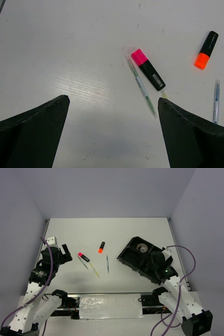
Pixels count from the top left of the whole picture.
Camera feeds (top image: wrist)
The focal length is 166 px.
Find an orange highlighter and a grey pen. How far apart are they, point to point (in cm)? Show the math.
Orange highlighter: at (206, 55), depth ≈ 39.6 cm
Grey pen: at (141, 86), depth ≈ 37.2 cm
Difference across the image ≈ 17.7 cm
Depth difference = 39.6 - 37.2 = 2.4 cm
Total distance = √(difference across the image² + depth difference²) = √(17.7² + 2.4²) = 17.9 cm
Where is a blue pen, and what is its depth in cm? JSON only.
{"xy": [215, 101], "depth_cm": 39.7}
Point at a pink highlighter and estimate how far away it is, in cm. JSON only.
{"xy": [148, 69], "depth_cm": 36.8}
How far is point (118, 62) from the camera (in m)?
0.377
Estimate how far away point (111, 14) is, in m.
0.392
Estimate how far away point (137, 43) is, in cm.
39.0
